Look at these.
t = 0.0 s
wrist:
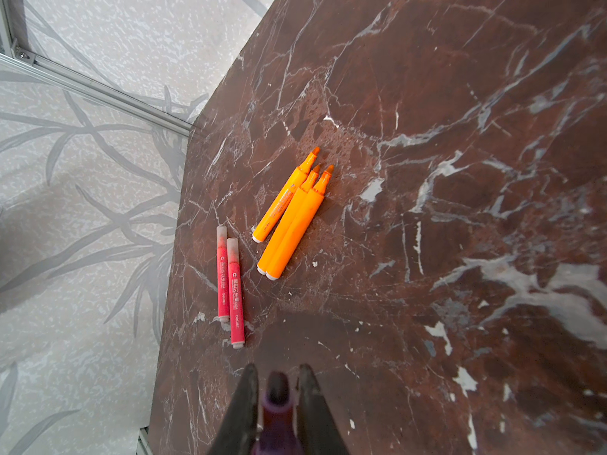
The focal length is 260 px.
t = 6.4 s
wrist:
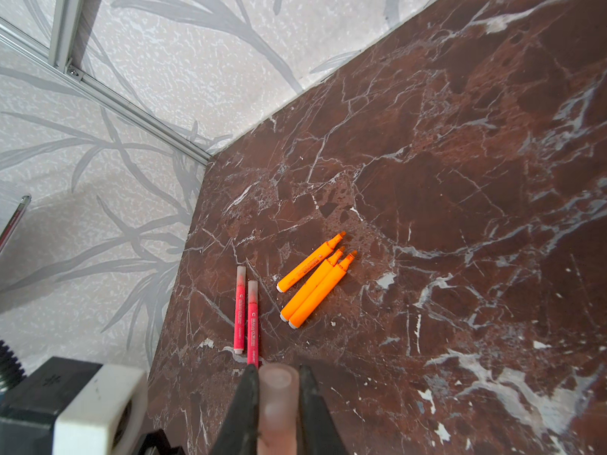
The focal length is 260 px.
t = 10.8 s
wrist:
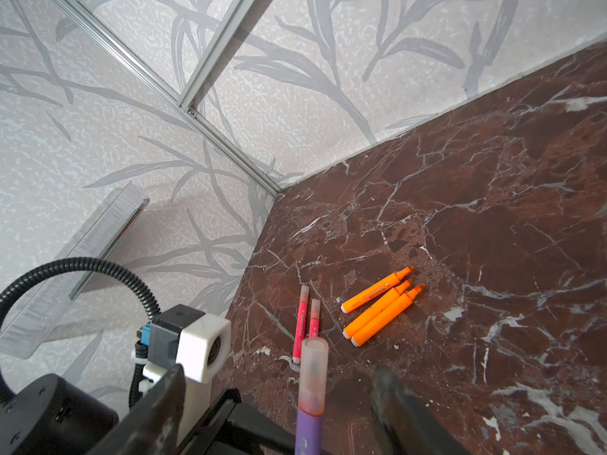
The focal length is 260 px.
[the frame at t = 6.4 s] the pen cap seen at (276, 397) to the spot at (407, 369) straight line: 20.3cm
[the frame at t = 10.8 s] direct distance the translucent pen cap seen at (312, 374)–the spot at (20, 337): 55.0cm
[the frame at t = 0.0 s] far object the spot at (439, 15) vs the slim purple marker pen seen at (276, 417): the spot at (439, 15)
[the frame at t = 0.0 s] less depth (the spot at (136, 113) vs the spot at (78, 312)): the spot at (78, 312)
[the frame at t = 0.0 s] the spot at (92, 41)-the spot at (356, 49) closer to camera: the spot at (356, 49)
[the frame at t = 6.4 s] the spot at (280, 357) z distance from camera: 33.8cm
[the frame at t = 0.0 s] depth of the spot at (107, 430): 49.5cm
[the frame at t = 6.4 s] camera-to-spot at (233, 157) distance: 64.7cm
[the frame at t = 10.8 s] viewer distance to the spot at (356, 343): 37.1cm
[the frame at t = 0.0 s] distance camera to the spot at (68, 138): 54.0cm
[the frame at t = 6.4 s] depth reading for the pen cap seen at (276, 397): 8.5cm
